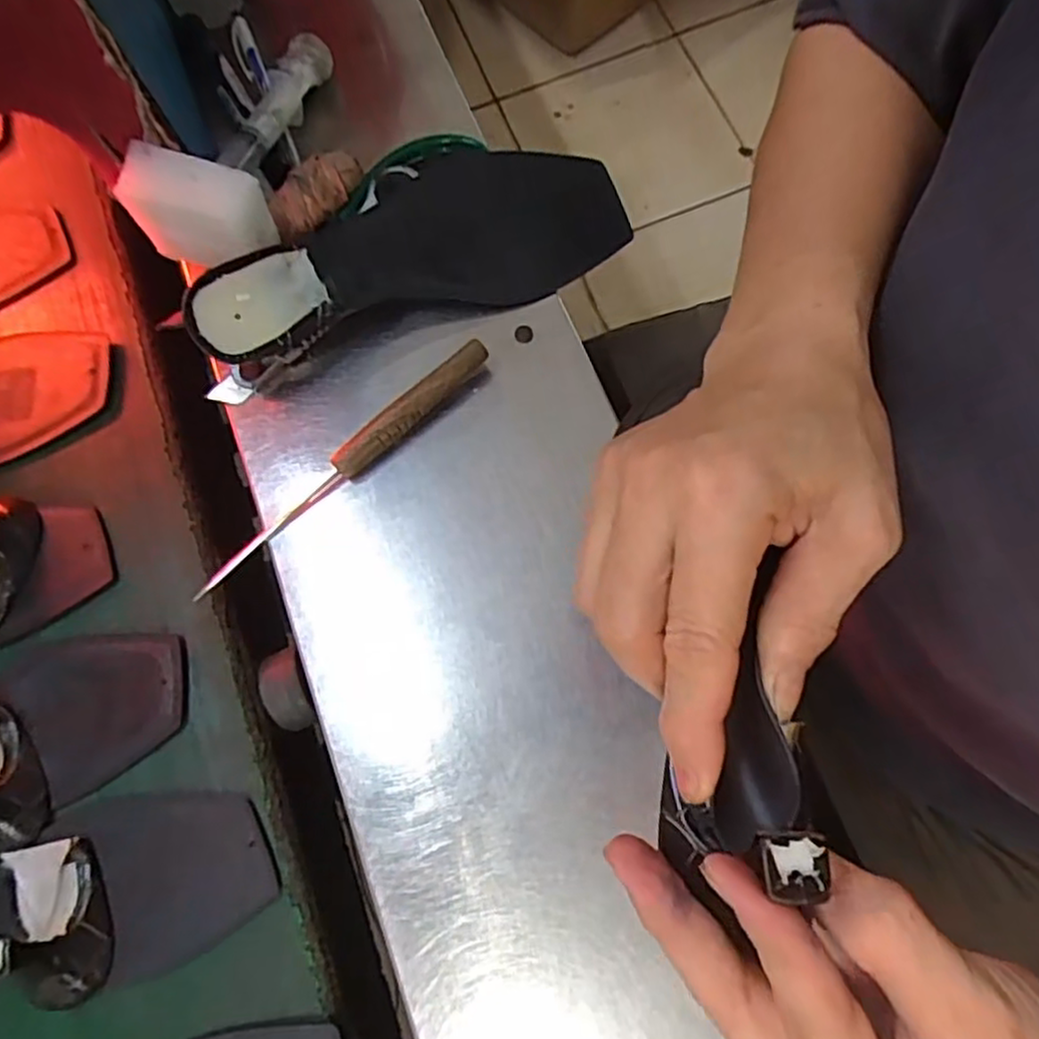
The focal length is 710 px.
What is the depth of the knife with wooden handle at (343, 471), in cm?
37.1
